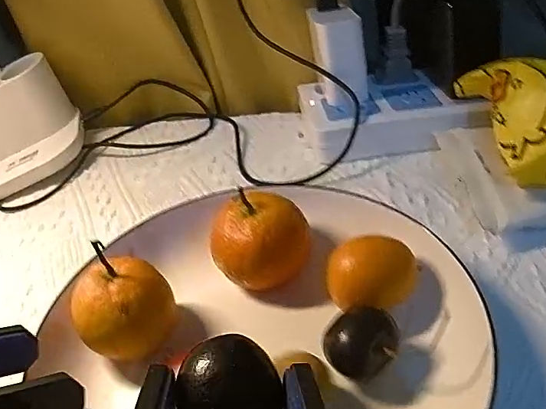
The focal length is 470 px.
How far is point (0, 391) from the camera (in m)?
0.12
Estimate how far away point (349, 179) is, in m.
0.27
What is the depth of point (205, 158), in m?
0.32
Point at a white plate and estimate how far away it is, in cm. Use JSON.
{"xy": [448, 366], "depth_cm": 15.8}
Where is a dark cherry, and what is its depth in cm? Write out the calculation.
Position in the image: (362, 345)
Edges: (333, 368), (390, 314)
Apparent size = sqrt((390 - 333)**2 + (368 - 314)**2) = 79 px
Real size ~ 2.8 cm
Distance from the camera = focal length * real size / apparent size = 470 * 2.8 / 79 = 16.7 cm
